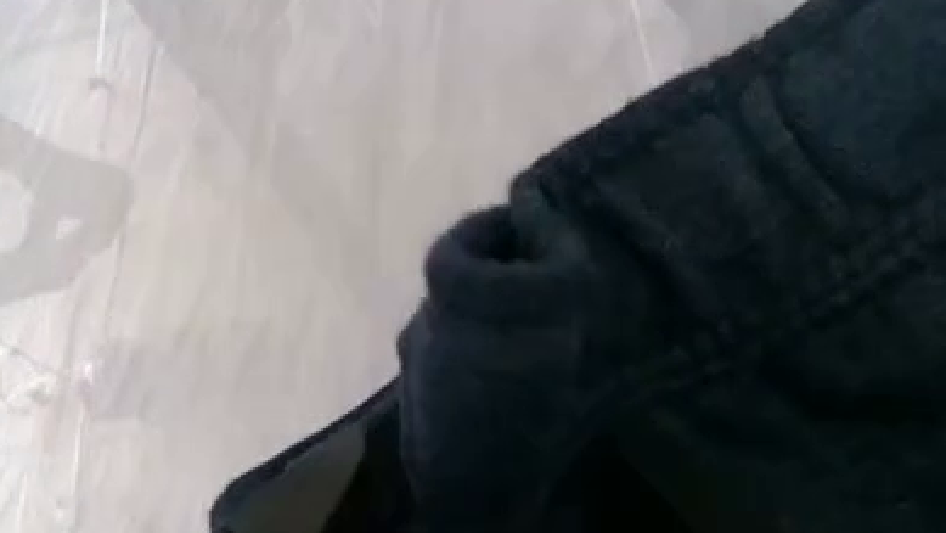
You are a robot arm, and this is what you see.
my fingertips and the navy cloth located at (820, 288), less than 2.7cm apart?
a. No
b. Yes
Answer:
a.
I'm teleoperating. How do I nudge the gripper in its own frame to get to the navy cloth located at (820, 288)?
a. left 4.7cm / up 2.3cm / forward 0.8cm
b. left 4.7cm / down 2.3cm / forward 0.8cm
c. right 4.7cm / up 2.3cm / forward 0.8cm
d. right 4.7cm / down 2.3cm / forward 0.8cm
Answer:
c.
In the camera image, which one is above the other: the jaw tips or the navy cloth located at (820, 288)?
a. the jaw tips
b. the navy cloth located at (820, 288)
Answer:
b.
